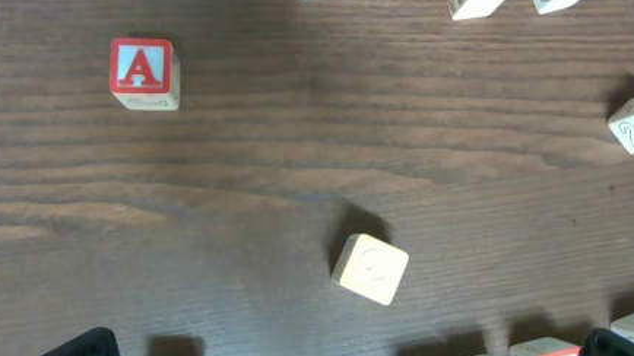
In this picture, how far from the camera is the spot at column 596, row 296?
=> 29.7 centimeters or so.
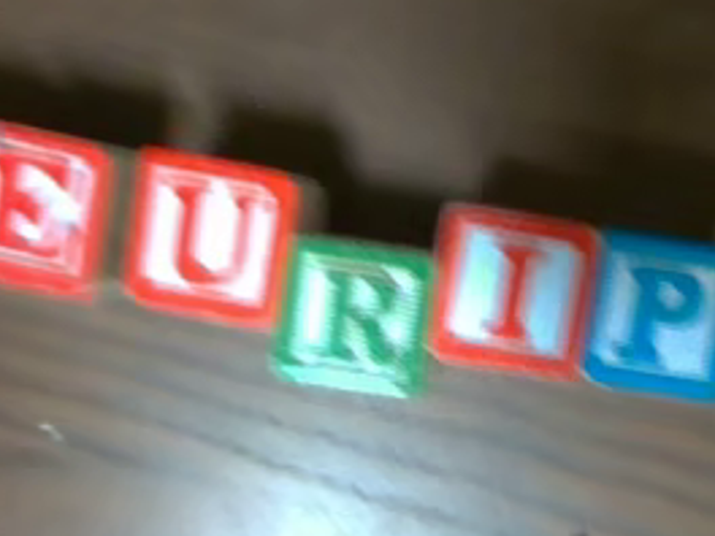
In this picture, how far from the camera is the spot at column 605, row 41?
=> 19.5 centimeters or so.
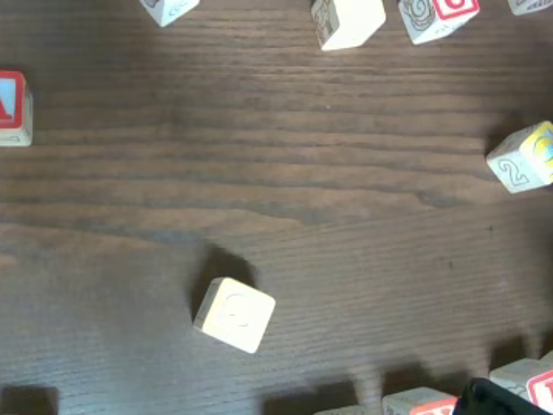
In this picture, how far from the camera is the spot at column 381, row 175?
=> 32.5 centimeters or so.
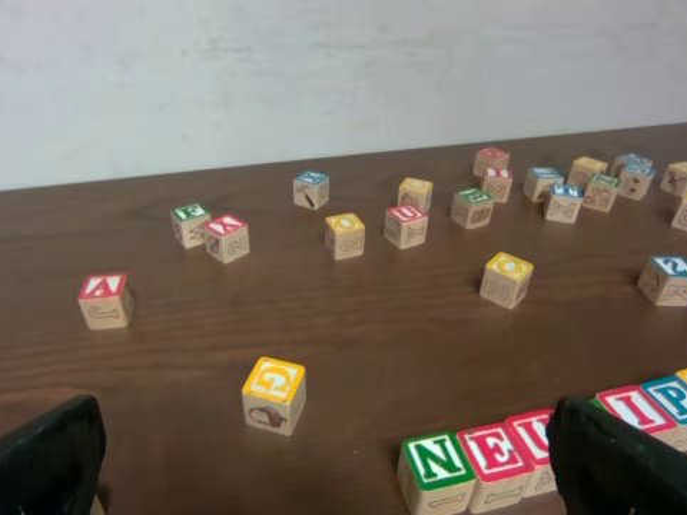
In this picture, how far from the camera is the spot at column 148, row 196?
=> 53.5 centimeters or so.
